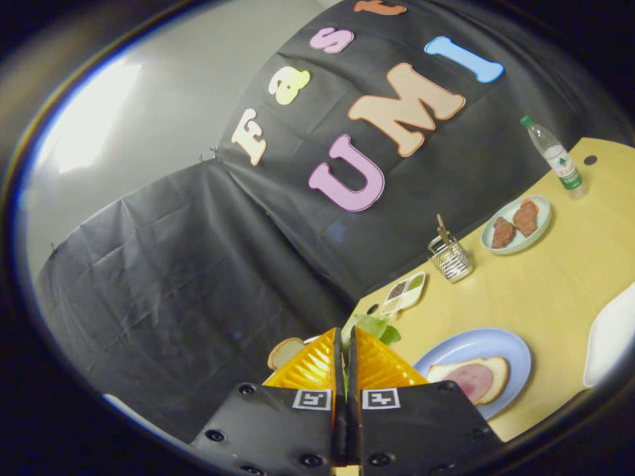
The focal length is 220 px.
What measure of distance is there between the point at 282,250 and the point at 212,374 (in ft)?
2.521

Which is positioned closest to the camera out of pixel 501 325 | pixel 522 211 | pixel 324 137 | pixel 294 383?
pixel 294 383

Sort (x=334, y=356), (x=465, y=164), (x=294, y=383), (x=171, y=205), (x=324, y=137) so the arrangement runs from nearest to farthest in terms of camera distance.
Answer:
(x=294, y=383) < (x=334, y=356) < (x=465, y=164) < (x=324, y=137) < (x=171, y=205)

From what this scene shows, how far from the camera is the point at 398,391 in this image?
0.059m

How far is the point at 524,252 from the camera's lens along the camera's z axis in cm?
30.0

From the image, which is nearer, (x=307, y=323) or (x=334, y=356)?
(x=334, y=356)

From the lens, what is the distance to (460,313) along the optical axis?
1.137ft

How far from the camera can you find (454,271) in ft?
1.486

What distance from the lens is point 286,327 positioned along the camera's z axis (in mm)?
866

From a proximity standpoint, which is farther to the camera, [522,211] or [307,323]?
[307,323]

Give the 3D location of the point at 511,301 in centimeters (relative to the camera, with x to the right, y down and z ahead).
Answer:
(33.0, 12.6, 24.6)

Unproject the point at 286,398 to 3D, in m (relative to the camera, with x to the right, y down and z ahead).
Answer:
(-0.015, 0.069, 0.060)

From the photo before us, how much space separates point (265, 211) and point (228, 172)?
459 mm

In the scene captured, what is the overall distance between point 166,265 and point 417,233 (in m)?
1.148

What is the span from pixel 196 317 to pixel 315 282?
1.981 feet

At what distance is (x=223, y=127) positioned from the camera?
121.5 centimetres

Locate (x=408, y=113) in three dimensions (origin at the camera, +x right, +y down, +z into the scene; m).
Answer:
(0.307, -0.531, 0.616)

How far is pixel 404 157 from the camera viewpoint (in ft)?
2.351

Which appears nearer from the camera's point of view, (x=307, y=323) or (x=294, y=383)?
(x=294, y=383)

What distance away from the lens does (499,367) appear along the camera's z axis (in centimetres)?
15.1

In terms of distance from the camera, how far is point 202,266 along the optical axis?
916 mm

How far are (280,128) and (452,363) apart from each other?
3.973 ft

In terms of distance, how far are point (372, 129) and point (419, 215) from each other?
438 millimetres
